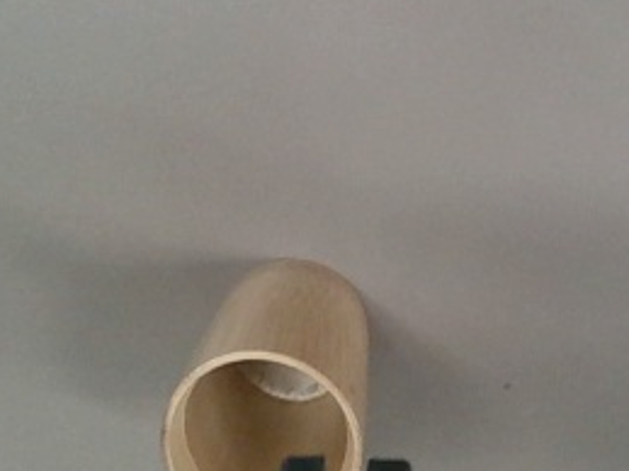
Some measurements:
What's the camera depth reading for the spot at 265,426? (in m)
Answer:
0.471 m
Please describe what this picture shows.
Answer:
The picture shows a tan, hollow, cylindrical object with an open end facing the camera against a plain grey surface, with two small dark tips at the bottom edge.
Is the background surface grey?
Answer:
Yes, it is grey.
Range to the spot at pixel 290,234? (in m)
Answer:
0.491 m
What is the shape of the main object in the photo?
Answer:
A hollow cylinder
the depth at the spot at pixel 479,163? (in m)
Answer:
0.472 m
